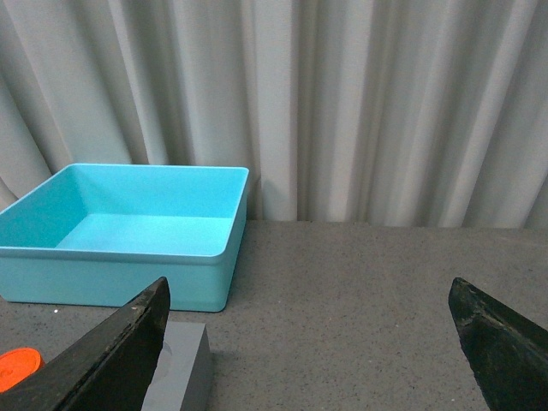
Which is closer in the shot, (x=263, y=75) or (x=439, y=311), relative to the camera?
(x=439, y=311)

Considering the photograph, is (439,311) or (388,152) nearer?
(439,311)

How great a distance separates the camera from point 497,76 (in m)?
0.492

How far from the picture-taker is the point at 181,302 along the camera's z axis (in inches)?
16.66

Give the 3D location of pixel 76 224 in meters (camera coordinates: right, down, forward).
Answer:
(-0.349, 0.026, 0.597)

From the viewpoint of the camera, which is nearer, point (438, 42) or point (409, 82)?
point (438, 42)

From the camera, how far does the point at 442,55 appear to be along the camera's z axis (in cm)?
47.8

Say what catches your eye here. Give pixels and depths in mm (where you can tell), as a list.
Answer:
- box (129, 258)
- round-recess cube (181, 371): 282 mm

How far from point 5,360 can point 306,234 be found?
0.417 m

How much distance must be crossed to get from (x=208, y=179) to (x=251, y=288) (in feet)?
0.700

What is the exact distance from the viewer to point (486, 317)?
0.270ft

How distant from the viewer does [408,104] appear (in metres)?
0.539

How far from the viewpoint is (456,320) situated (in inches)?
3.77

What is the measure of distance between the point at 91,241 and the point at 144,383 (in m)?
0.550

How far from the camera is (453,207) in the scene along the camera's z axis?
61.1cm

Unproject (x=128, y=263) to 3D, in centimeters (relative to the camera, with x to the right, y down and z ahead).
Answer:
(-16.7, 6.1, 38.7)

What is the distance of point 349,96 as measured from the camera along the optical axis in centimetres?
51.6

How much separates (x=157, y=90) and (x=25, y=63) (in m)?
0.198
